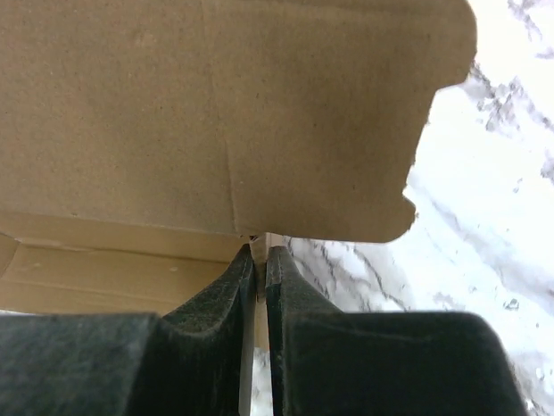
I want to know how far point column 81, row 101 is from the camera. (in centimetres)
8.7 cm.

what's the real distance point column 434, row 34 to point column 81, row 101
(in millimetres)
81 mm.

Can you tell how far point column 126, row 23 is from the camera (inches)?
2.8 in.

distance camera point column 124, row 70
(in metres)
0.078 m.

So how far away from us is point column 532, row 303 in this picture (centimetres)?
21.6 cm.

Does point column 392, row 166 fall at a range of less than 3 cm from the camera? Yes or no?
No.

